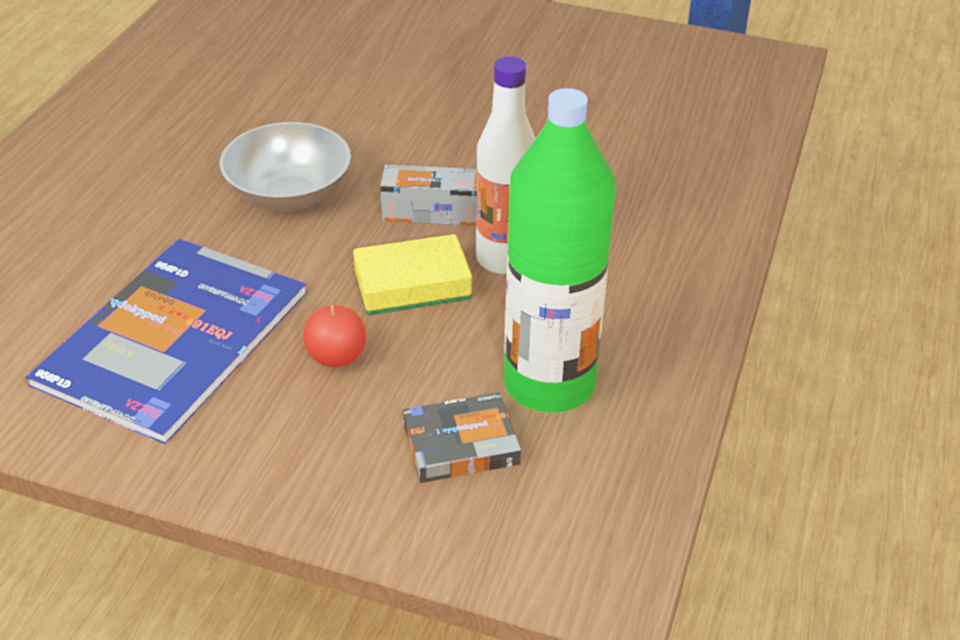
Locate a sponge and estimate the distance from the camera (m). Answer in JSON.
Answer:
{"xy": [412, 274], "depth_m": 1.260}

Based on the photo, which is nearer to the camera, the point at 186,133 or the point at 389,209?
the point at 389,209

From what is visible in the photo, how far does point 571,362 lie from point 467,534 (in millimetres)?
182

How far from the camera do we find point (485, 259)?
1.310 metres

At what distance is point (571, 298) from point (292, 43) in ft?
2.474

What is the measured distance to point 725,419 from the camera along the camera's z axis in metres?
1.162

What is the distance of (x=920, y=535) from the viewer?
2.069m

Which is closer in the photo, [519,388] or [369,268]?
[519,388]

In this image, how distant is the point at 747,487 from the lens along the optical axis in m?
2.141

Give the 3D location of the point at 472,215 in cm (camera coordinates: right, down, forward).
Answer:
(-0.8, -11.3, 136.2)

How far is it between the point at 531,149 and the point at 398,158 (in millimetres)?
470

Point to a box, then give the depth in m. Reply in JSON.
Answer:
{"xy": [461, 437], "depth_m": 1.112}

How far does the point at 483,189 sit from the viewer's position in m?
1.254

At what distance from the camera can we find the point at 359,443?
1.134 metres

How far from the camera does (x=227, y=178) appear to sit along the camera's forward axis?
4.432 feet

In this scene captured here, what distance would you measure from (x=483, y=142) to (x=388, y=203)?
6.84 inches

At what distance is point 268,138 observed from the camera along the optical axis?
1431 mm

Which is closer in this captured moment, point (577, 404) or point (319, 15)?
point (577, 404)

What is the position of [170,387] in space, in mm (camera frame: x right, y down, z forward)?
(-287, 63, 1168)
